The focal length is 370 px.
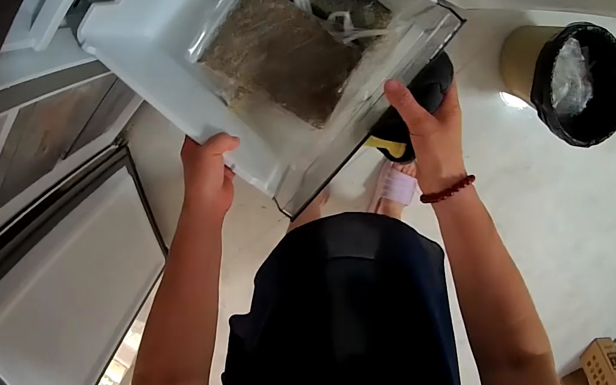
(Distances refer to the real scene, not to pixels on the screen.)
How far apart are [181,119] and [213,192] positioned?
4.08 inches

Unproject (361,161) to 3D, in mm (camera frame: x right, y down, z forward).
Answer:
(150, -84, 1014)

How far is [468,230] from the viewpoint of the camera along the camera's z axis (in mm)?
324

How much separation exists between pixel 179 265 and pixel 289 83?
0.294 meters

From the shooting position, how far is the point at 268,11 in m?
0.469

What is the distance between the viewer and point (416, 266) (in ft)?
2.171

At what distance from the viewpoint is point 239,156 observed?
1.452ft

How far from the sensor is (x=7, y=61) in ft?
0.908

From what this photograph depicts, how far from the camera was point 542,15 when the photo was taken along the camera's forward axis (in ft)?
2.615

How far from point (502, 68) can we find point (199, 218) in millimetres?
923

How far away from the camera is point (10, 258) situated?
0.501 meters

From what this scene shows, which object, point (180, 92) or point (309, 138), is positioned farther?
point (309, 138)

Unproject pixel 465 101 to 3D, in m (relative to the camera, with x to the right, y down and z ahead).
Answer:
(0.437, -0.245, 0.926)

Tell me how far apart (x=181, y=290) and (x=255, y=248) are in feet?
2.618

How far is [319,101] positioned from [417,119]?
0.220m

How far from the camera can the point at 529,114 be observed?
959 mm

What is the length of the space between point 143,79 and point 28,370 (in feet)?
1.899

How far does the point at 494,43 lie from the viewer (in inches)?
34.17

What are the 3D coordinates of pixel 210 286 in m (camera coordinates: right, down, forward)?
(-0.108, 0.106, 0.395)
